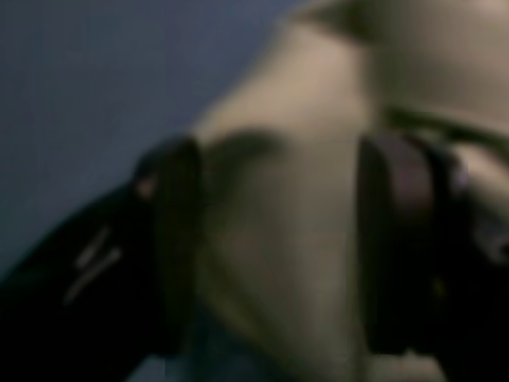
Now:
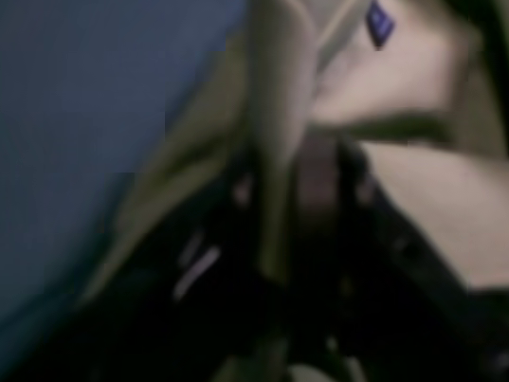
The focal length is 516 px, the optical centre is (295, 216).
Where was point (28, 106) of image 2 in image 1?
[120, 57]
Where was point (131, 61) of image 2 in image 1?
[198, 27]
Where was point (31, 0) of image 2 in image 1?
out of view
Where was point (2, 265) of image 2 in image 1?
[94, 173]
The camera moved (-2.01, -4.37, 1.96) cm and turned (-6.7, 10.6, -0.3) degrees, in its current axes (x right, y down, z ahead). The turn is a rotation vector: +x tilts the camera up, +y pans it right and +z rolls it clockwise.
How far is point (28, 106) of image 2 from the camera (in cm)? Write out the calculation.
In image 1: (120, 57)
Lens distortion: small
Without the rotation = (120, 57) rotated by (6.7, -10.6, 0.3) degrees = (-6, -31)
Shift in y = -31 - 106 = -137 px
Pixels from centre = -31 - 216 = -247 px
Depth = (focal length × move down - pixels from centre × move ahead) / shift = (516 × (-4.37) - (-247) × 1.96) / (-137) = (-2254.92 - (-484.12)) / (-137) = -1770.8 / (-137) = 12.9 cm
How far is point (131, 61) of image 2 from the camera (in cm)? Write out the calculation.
In image 1: (198, 27)
Lens distortion: small
Without the rotation = (198, 27) rotated by (6.7, -10.6, 0.3) degrees = (87, -59)
Shift in y = -59 - 61 = -120 px
Pixels from centre = -59 - 216 = -275 px
Depth = (focal length × move down - pixels from centre × move ahead) / shift = (516 × (-4.37) - (-275) × 1.96) / (-120) = (-2254.92 - (-539)) / (-120) = -1715.92 / (-120) = 14.3 cm
